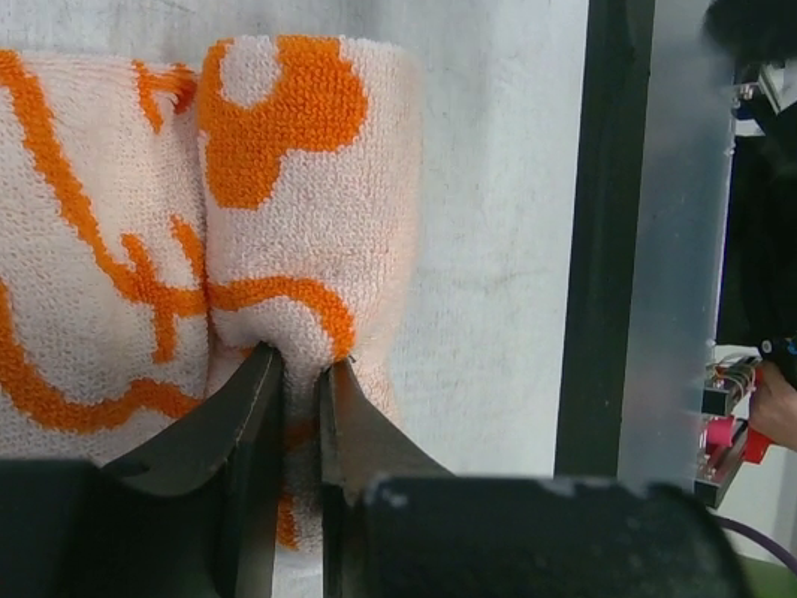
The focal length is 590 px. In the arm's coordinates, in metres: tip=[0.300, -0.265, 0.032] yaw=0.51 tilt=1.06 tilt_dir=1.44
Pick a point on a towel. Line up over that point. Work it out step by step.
Towel: pixel (78, 232)
Where the gripper would land: (248, 347)
Gap right in the image ≈ -0.050 m
Gap up in the image ≈ 0.032 m
Image right, in the arm's axes = (cos(yaw), sin(yaw)) = (cos(0.51), sin(0.51)) = (0.873, 0.488)
Image up, in the arm's axes = (-sin(yaw), cos(yaw)) = (-0.488, 0.873)
Move = gap right * image right + gap up * image up = -0.050 * (0.873, 0.488) + 0.032 * (-0.488, 0.873) = (-0.059, 0.004) m
Target = tip + move = (0.300, -0.265) + (-0.059, 0.004) = (0.241, -0.261) m
Length of the move = sqrt((-0.059)^2 + 0.004^2) = 0.059 m
Lined up before moving (within 0.02 m)? 0.059 >= 0.02, so no
